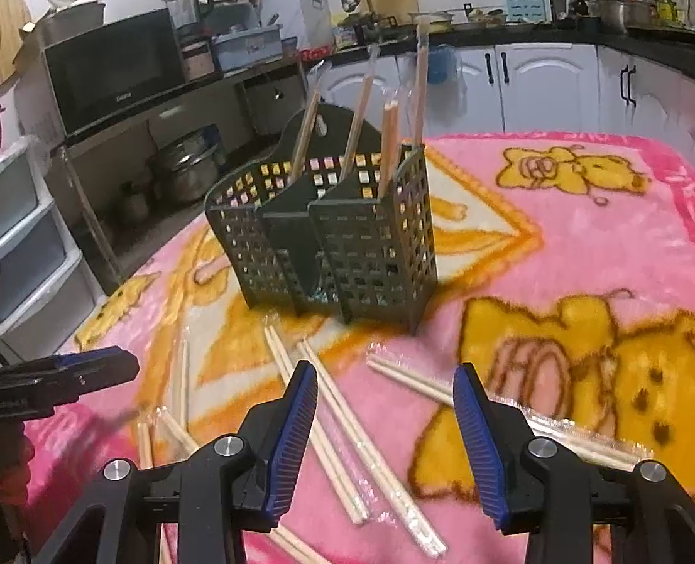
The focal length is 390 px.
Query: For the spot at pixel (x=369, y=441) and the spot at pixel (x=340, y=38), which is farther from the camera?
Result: The spot at pixel (x=340, y=38).
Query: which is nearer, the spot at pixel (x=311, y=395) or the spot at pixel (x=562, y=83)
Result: The spot at pixel (x=311, y=395).
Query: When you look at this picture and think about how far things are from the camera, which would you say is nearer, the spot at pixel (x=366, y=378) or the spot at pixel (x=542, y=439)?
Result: The spot at pixel (x=542, y=439).
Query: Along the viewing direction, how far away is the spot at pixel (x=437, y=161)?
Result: 56.1 cm.
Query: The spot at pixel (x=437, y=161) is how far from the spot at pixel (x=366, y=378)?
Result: 40.9 cm.
